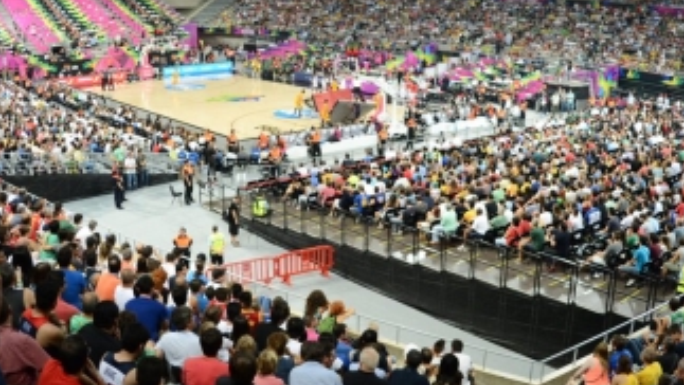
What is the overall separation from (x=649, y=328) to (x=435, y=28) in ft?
135

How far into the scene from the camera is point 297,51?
53344mm

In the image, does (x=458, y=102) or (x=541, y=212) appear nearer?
(x=541, y=212)

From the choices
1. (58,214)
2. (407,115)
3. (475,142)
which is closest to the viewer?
(58,214)

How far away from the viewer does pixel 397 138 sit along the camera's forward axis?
106ft

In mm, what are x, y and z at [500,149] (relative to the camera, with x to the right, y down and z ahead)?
(4163, -1139, 25923)

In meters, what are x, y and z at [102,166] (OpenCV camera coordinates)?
(-6.38, -0.71, 26.77)

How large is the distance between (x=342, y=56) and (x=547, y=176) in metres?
30.2

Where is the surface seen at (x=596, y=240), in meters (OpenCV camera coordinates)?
(4.63, 0.86, 18.02)

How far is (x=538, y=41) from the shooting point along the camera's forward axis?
48.1 meters

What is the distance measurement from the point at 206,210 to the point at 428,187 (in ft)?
20.1

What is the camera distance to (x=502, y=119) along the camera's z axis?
3515 cm

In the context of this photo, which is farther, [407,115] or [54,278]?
[407,115]

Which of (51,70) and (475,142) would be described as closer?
(475,142)

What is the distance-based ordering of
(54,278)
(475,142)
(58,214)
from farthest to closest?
(475,142)
(58,214)
(54,278)

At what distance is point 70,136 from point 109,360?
76.1ft

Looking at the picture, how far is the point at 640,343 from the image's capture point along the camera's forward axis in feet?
39.4

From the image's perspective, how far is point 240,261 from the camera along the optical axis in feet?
65.4

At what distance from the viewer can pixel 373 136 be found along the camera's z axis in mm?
32541

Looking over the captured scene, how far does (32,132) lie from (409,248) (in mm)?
13728

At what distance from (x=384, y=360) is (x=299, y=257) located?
37.4ft

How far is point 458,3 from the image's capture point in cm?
5549

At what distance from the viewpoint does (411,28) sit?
53.6 meters
